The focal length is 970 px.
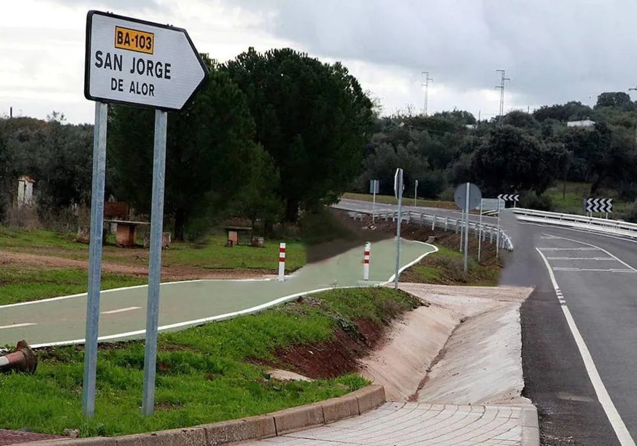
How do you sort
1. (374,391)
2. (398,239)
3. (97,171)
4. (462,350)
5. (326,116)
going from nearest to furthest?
(97,171)
(374,391)
(462,350)
(398,239)
(326,116)

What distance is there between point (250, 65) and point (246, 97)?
380 inches

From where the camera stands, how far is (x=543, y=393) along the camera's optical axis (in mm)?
12664

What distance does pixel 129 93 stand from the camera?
7.18 metres

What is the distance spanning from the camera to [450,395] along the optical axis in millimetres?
13914

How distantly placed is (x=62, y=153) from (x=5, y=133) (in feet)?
15.6

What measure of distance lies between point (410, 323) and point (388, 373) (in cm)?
527

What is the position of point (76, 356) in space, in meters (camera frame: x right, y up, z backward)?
(-2.49, -1.37, -10.00)

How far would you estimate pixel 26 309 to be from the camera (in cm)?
1481

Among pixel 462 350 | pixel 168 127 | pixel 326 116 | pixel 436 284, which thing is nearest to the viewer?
pixel 462 350

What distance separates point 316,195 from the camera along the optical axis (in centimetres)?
4778

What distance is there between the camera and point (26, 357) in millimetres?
8812

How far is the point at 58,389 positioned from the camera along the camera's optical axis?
8352mm

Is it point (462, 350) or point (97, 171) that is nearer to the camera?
point (97, 171)

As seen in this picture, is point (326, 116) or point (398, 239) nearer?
point (398, 239)

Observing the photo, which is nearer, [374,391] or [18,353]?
[18,353]

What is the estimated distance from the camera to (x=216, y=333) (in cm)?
1298

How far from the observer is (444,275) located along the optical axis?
33844 millimetres

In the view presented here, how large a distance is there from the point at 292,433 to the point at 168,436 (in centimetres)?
164

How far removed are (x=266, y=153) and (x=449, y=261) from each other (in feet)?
38.9

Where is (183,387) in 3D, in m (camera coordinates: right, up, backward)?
(-1.31, -1.60, -9.45)

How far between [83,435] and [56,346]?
389 cm

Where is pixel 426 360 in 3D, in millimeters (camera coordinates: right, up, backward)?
(2001, -2552, -18016)
